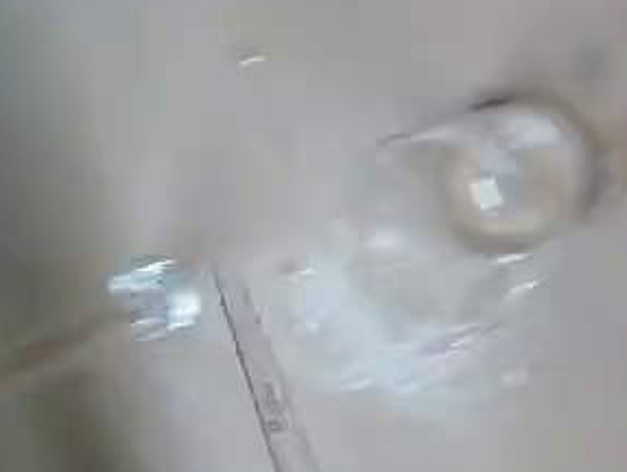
The z-distance from the camera to the spot at pixel (468, 276) is 50 centimetres.
The picture puts the spot at pixel (361, 42) at a depth of 49 centimetres.
From where the picture was taken, the spot at pixel (18, 427) is about 73 centimetres away.
